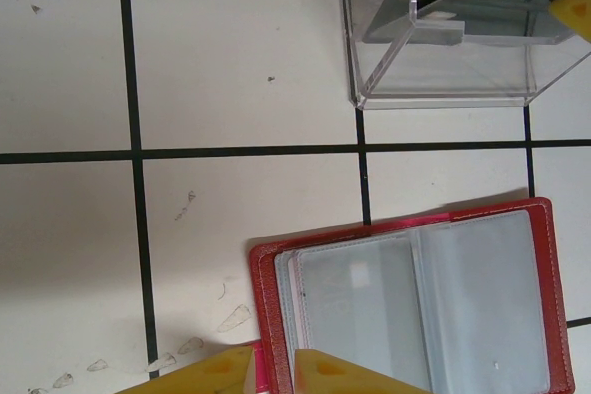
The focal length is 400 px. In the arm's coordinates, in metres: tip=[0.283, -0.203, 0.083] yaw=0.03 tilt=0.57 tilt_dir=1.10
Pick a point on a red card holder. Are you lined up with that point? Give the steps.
Red card holder: at (421, 311)
Going straight down, the gripper lands at: (220, 310)
Offset right in the image ≈ 0.093 m
Offset up in the image ≈ -0.004 m
Image right, in the arm's axes = (cos(yaw), sin(yaw)) = (cos(0.03), sin(0.03)) = (1.000, 0.030)
Image up, in the arm's axes = (-sin(yaw), cos(yaw)) = (-0.030, 1.000)
Move = offset right × image right + offset up × image up = 0.093 × (1.000, 0.030) + (-0.004) × (-0.030, 1.000) = (0.093, -0.001) m
Goal = tip + move = (0.283, -0.203) + (0.093, -0.001) = (0.376, -0.204) m
Length of the move = √(0.093² + (-0.001)²) = 0.093 m
Lined up (within 0.02 m)? 0.093 ≥ 0.02, so no
